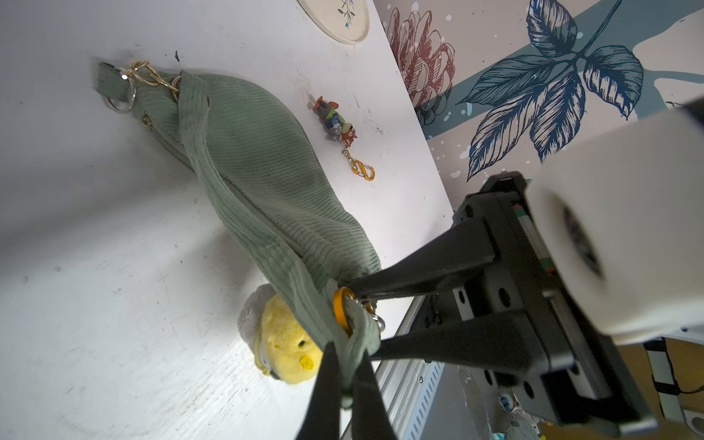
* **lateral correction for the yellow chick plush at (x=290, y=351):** left
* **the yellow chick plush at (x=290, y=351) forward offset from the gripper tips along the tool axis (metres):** 0.03
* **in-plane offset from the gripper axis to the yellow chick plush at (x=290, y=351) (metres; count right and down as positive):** (-0.03, 0.04)
